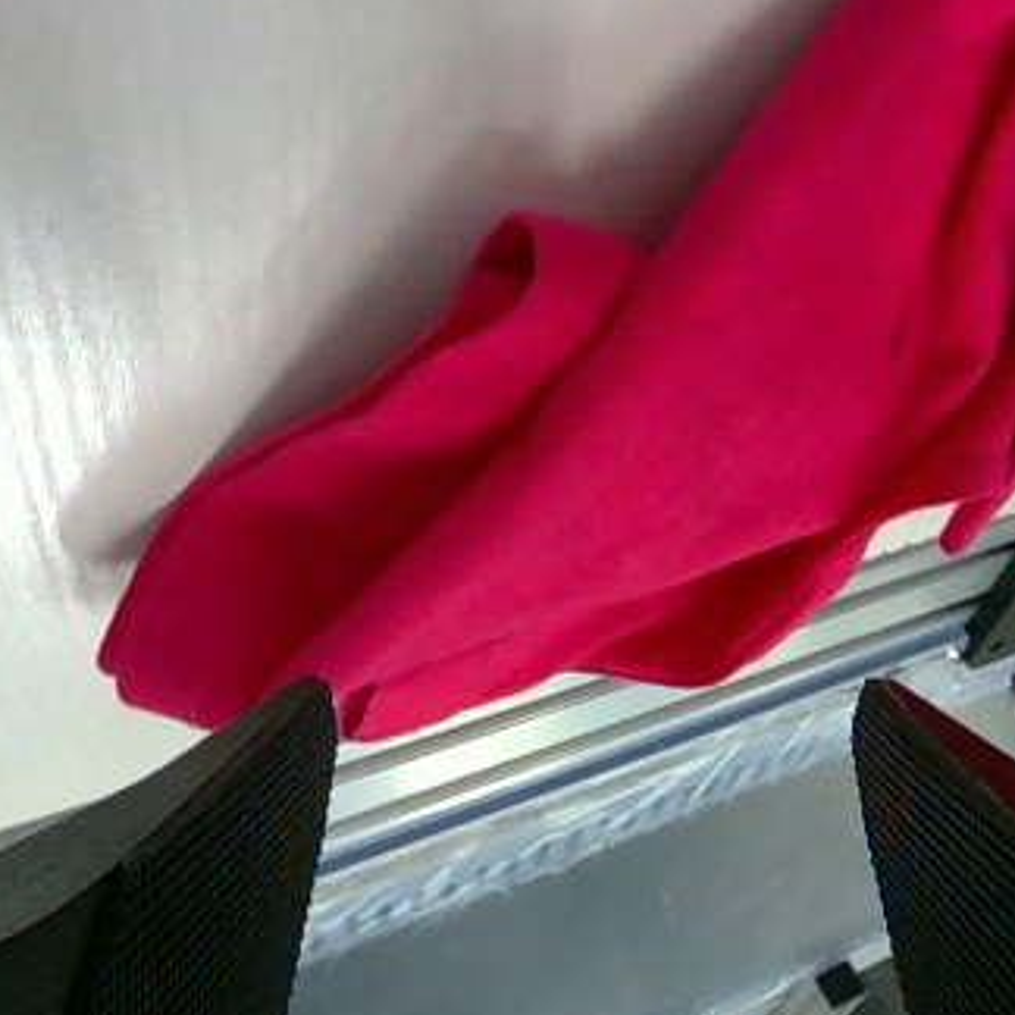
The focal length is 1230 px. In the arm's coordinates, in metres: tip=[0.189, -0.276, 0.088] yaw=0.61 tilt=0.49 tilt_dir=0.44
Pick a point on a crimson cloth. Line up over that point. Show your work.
Crimson cloth: at (928, 317)
Where the gripper would land: (403, 375)
Gap right in the image ≈ 0.107 m
Gap up in the image ≈ -0.039 m, ignoring height (the point only appears above the landing spot because of the viewpoint)
Image right, in the arm's axes = (cos(yaw), sin(yaw)) = (cos(0.61), sin(0.61)) = (0.820, 0.573)
Image up, in the arm's axes = (-sin(yaw), cos(yaw)) = (-0.573, 0.820)
Move = gap right × image right + gap up × image up = 0.107 × (0.820, 0.573) + (-0.039) × (-0.573, 0.820) = (0.110, 0.029) m
New position = tip + move = (0.189, -0.276) + (0.110, 0.029) = (0.299, -0.247) m
Length of the move = √(0.110² + 0.029²) = 0.114 m
Already lined up (within 0.02 m)? 0.114 ≥ 0.02, so no
